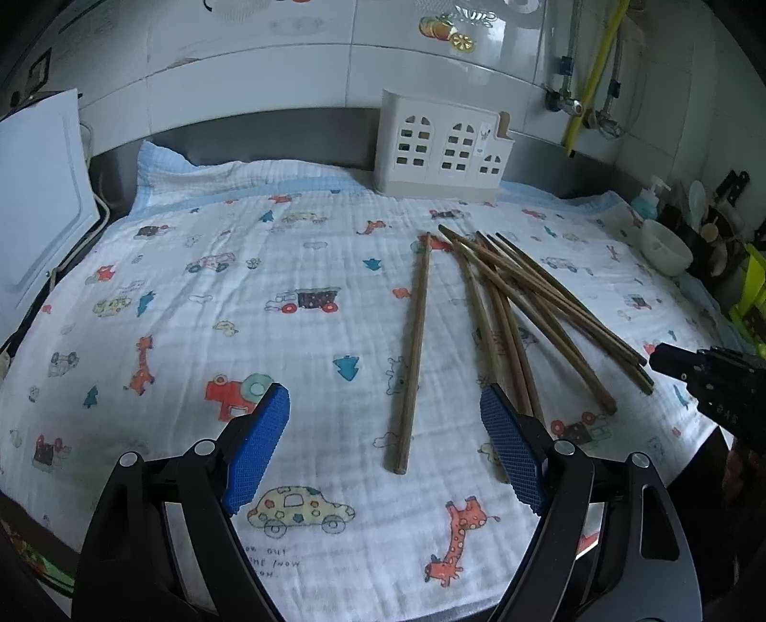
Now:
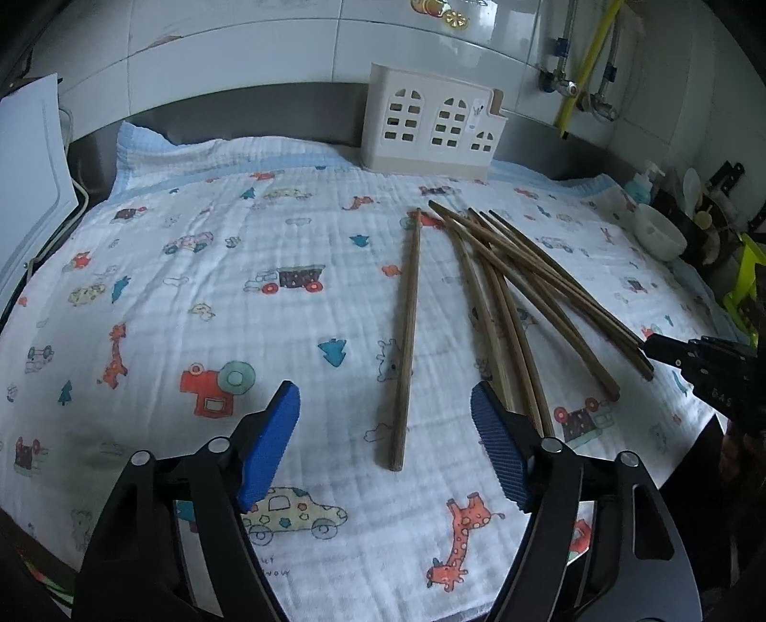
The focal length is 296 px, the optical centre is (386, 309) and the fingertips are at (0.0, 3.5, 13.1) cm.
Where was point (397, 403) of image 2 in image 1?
[403, 414]
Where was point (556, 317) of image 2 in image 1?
[555, 336]
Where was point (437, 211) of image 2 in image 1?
[446, 235]
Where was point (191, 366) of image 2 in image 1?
[216, 377]
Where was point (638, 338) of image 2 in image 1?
[638, 355]
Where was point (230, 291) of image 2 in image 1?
[252, 310]
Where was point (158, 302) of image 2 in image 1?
[183, 317]
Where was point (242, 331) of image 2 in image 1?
[263, 346]
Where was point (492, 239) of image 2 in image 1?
[498, 262]
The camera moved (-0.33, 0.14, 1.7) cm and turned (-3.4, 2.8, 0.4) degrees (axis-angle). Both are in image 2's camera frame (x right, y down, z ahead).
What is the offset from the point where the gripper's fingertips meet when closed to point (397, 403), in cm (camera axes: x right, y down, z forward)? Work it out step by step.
Same point in image 1: (403, 414)
Lens distortion: small
Without the rotation = (403, 414) rotated by (3.4, -2.8, -0.4) degrees = (389, 394)
Parallax in y = 394 − 403 = -9 px, too small to triangulate
Depth ≈ 14.2 cm
Right of the camera ≈ 0.6 cm
Down from the camera ≈ 4.7 cm
Offset = (right, down, depth) − fingertips = (0.6, 4.7, 14.2) − (0.0, 3.5, 13.1) = (0.6, 1.2, 1.1) cm
If I closed now, would that point be between the fingertips? maybe
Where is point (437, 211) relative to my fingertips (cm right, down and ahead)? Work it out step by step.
Same point in image 1: (446, 235)
Lens distortion: small
Without the rotation = (446, 235) rotated by (3.4, -2.8, -0.4) degrees = (431, 216)
Parallax in x = 431 − 437 = -6 px, too small to triangulate
Depth ≈ 27.5 cm
Right of the camera ≈ 5.0 cm
Down from the camera ≈ -9.6 cm
Offset = (right, down, depth) − fingertips = (5.0, -9.6, 27.5) − (0.0, 3.5, 13.1) = (5.0, -13.1, 14.4) cm
If I closed now, would that point be between the fingertips? no
